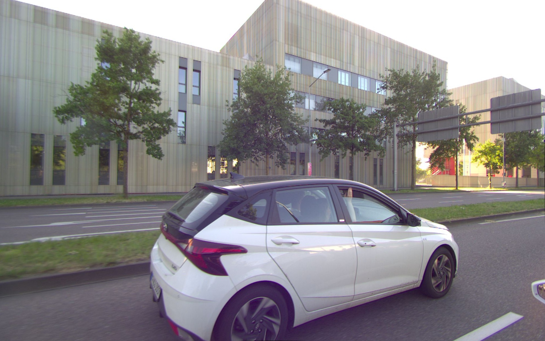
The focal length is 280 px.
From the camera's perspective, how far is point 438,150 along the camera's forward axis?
127ft

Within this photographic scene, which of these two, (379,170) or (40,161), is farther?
(379,170)

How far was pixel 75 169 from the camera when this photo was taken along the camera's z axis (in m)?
21.8

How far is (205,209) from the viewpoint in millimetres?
3259

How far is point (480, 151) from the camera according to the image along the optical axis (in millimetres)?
43273

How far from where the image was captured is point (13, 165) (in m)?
20.0

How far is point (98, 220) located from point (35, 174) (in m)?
17.1

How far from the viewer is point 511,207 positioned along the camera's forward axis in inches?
441

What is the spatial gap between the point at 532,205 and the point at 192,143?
24.2 metres

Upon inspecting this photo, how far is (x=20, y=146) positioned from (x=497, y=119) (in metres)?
37.4

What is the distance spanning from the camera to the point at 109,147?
23.0m

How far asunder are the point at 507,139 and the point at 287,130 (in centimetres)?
4464

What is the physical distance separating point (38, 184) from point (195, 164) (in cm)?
1169

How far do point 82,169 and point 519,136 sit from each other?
6116 cm

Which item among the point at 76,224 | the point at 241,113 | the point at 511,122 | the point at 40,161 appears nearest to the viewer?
the point at 76,224

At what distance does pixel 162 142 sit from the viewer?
25.2 metres

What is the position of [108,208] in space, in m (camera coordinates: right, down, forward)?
(-7.55, 1.56, 12.68)

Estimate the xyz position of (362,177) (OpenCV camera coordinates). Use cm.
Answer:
(1215, 60, 3878)

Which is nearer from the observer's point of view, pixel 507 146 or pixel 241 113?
pixel 241 113

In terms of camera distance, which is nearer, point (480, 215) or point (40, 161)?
point (480, 215)

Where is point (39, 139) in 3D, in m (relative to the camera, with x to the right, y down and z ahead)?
(-17.43, -2.38, 20.73)

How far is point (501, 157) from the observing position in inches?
1929

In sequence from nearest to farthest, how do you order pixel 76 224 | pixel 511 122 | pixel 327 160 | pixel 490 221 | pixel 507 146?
pixel 76 224 → pixel 490 221 → pixel 511 122 → pixel 327 160 → pixel 507 146
